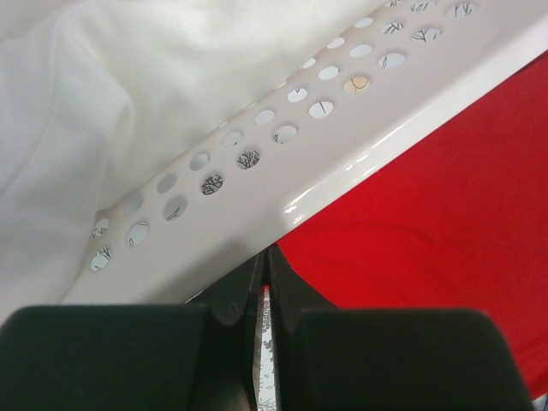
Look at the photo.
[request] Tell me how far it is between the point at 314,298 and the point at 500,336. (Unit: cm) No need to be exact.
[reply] 6 centimetres
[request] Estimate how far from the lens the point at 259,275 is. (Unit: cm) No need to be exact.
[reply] 11 centimetres
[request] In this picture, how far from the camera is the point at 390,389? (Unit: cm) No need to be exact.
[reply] 3 centimetres
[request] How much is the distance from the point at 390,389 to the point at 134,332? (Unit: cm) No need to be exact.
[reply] 2 centimetres
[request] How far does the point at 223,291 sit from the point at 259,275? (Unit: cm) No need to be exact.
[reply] 2 centimetres
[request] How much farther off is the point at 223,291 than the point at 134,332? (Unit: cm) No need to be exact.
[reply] 6 centimetres
